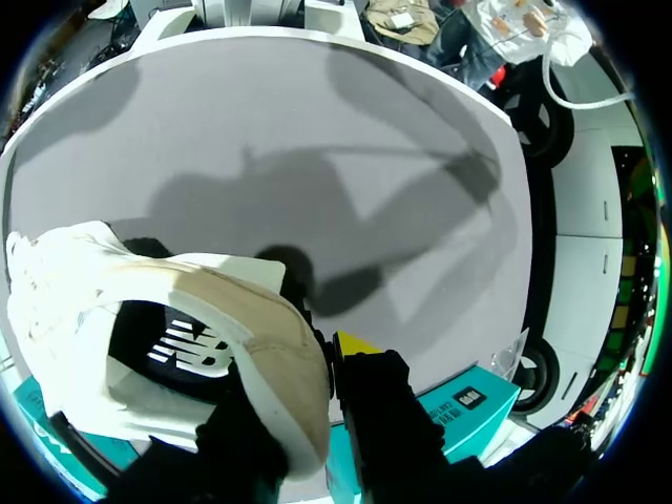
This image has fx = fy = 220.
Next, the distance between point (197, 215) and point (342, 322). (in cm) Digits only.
21.3
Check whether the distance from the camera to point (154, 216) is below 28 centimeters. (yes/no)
yes
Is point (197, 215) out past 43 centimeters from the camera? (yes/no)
no
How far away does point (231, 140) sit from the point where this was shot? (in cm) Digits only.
21.5
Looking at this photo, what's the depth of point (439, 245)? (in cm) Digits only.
31.1
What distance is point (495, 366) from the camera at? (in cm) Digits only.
42.3
